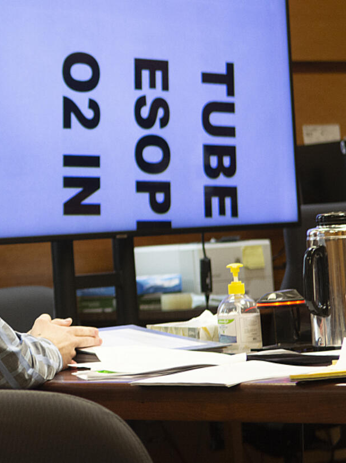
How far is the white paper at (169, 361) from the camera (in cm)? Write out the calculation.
Edge pixels: (77, 363), (235, 362)
Real span: about 26.3 cm
Apparent span = sqrt((235 - 77)^2 + (363 - 362)^2) = 158 px
Focal length: about 1880 px
Depth = focal length * real span / apparent span = 1880 * 26.3 / 158 = 312.9 cm
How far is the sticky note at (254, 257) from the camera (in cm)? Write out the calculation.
Edge pixels: (253, 244), (253, 269)
Real span: about 6.5 cm
Apparent span = 269 - 244 = 25 px
Depth = focal length * real span / apparent span = 1880 * 6.5 / 25 = 488.8 cm
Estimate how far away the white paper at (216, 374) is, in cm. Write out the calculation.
Edge pixels: (133, 383), (321, 368)
Real span: about 29.6 cm
Apparent span = sqrt((321 - 133)^2 + (383 - 368)^2) = 189 px
Depth = focal length * real span / apparent span = 1880 * 29.6 / 189 = 294.4 cm
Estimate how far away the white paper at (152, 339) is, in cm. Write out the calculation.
Edge pixels: (101, 339), (222, 344)
Real span: about 21.3 cm
Apparent span = sqrt((222 - 101)^2 + (344 - 339)^2) = 121 px
Depth = focal length * real span / apparent span = 1880 * 21.3 / 121 = 330.9 cm
